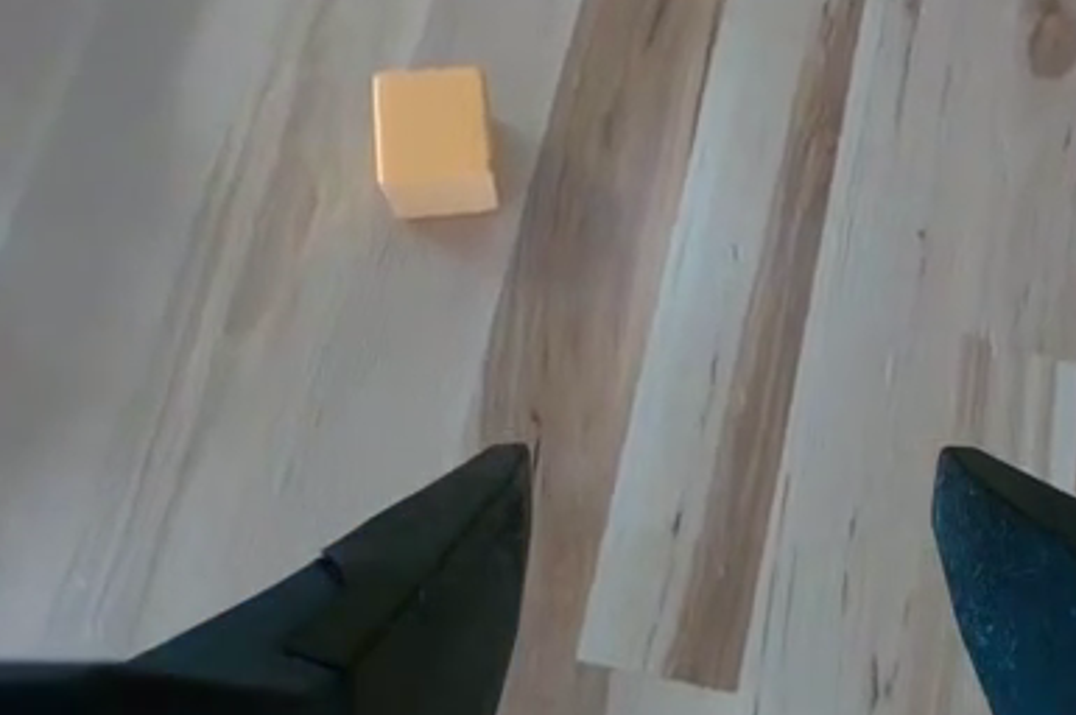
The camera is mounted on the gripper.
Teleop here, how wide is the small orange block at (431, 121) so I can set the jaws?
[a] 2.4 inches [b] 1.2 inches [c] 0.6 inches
[b]
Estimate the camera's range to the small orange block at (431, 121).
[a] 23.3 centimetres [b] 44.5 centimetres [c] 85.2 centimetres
[a]
